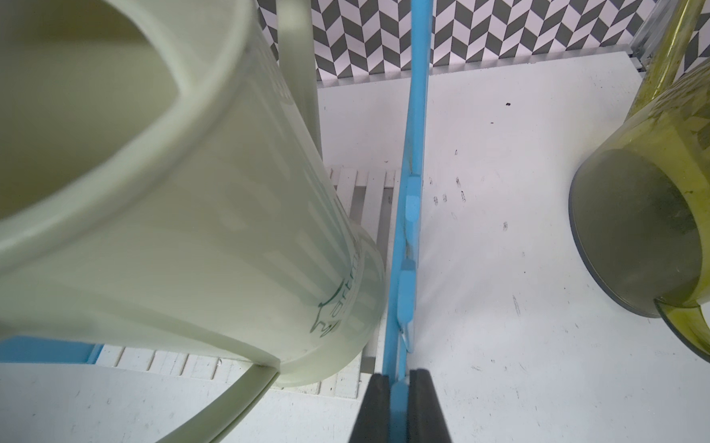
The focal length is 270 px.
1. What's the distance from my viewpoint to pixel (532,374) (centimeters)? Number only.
21.6
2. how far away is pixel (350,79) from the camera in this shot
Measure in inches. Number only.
15.7
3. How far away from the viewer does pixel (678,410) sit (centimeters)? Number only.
19.3
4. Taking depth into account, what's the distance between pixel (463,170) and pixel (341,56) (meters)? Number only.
0.225
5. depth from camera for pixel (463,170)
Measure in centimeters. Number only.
30.7
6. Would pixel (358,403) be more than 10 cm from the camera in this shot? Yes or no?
Yes
